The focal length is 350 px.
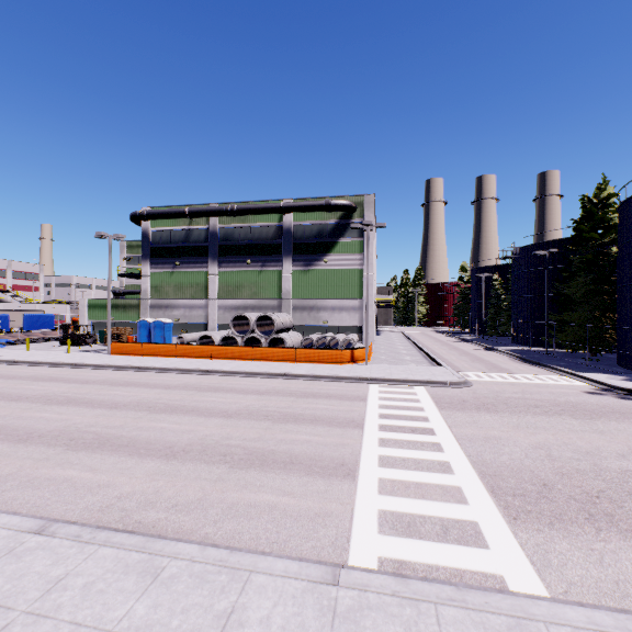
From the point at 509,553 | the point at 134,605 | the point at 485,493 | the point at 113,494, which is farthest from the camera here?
the point at 485,493

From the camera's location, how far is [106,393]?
16.5 m

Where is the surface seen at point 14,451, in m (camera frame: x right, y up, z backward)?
(-8.46, -3.79, -9.61)

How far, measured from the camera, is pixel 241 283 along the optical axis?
35.9 metres

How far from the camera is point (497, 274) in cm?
5891

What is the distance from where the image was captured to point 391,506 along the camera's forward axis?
24.2 ft

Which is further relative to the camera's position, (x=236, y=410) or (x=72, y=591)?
(x=236, y=410)

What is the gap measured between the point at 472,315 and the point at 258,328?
50.8 m

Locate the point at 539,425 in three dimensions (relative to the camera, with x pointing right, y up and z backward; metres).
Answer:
(8.02, -3.92, -13.02)

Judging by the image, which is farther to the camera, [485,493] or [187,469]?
[187,469]

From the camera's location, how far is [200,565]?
516cm

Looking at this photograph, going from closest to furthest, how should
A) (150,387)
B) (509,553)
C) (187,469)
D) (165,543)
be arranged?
(165,543), (509,553), (187,469), (150,387)

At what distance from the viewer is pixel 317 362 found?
82.9ft

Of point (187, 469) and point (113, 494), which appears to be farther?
point (187, 469)

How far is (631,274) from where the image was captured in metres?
25.4

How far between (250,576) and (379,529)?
104 inches

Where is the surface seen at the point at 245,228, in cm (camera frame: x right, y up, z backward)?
(-737, 905, -3593)

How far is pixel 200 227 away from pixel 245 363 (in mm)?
18884

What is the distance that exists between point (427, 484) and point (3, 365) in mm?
28826

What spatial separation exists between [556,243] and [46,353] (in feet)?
170

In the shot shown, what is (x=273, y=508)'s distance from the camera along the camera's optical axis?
717 cm

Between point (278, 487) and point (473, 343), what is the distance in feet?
142

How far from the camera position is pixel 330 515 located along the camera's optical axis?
7.01 metres
